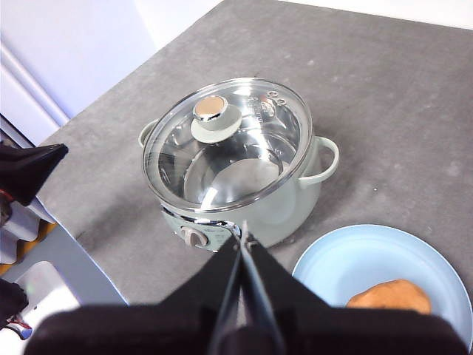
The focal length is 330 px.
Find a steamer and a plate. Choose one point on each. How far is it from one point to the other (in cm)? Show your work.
Steamer: at (288, 208), depth: about 43.4 cm
Plate: at (355, 259), depth: about 44.3 cm
Gap across the image: about 11.2 cm
Depth gap = 44.3 - 43.4 = 0.9 cm
Distance = sqrt(gap across the image^2 + depth gap^2) = sqrt(11.2^2 + 0.9^2) = 11.2 cm
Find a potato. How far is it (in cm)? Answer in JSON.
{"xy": [389, 296], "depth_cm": 35.9}
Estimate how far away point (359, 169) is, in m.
0.528
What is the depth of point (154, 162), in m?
0.466
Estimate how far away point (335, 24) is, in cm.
78.2
